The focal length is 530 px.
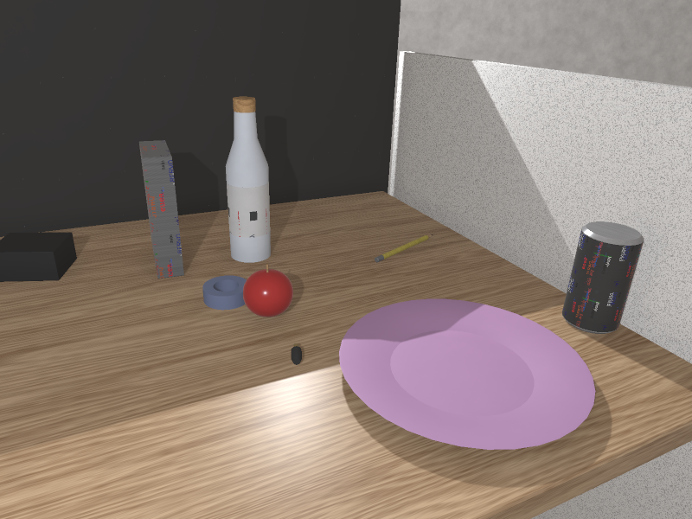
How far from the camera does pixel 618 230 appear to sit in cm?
61.2

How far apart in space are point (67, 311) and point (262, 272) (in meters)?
0.242

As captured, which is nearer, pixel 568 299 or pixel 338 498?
pixel 338 498

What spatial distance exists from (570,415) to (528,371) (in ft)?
0.265

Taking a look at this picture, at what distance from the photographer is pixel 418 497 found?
40.9 cm

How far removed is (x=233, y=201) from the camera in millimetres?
751

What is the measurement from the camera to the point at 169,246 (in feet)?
2.343

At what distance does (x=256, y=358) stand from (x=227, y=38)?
0.572 metres

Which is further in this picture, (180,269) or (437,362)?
(180,269)

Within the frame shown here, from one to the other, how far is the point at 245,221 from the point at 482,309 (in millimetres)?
349

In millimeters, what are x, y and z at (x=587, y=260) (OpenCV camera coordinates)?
(278, 1, 610)

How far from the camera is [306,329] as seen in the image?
624 millimetres

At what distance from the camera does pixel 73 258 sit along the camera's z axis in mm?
765

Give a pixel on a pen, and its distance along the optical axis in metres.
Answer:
(401, 248), 0.836 metres

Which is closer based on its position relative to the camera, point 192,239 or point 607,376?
point 607,376

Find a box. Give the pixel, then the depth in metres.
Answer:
(162, 208), 0.690 metres

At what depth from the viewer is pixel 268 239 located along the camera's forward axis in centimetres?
79.3

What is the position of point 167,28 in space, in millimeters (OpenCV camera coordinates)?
(-280, -363, 832)

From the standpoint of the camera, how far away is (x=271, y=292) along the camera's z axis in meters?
0.615

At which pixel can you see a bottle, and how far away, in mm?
(247, 188), 738 mm
